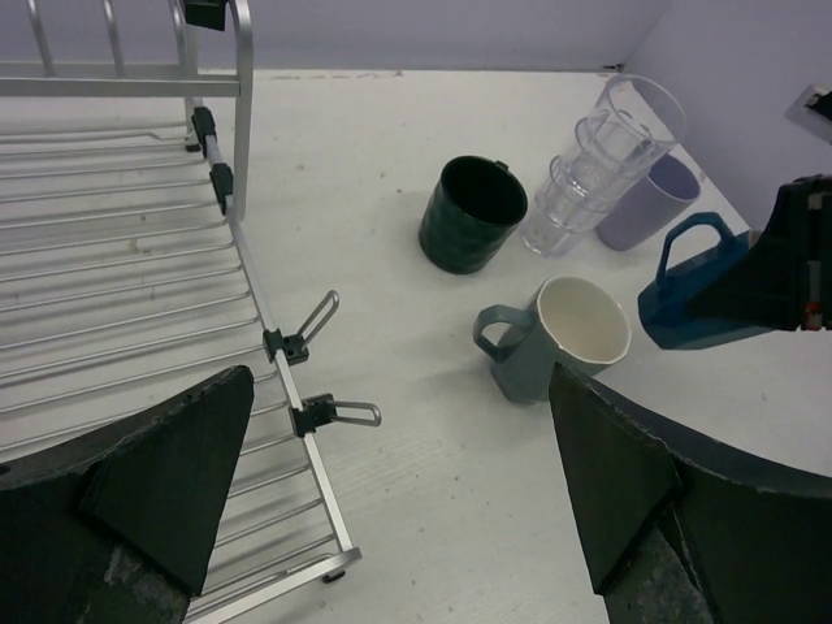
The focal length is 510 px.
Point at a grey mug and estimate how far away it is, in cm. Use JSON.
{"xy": [573, 324], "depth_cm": 42.8}
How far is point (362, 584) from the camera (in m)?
0.351
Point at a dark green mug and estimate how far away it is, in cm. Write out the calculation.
Location: (477, 204)
Endpoints: (449, 270), (497, 161)
Size in the image = sqrt((497 - 449)^2 + (270 - 161)^2) = 119 px
True size: about 11.8 cm
Distance from the camera = focal length * true size / size in the image = 510 * 11.8 / 119 = 50.6 cm
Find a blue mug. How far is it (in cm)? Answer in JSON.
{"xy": [668, 321], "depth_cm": 43.0}
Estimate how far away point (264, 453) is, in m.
0.375
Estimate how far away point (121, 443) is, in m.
0.089
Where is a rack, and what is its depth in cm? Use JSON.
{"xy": [131, 293], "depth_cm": 40.5}
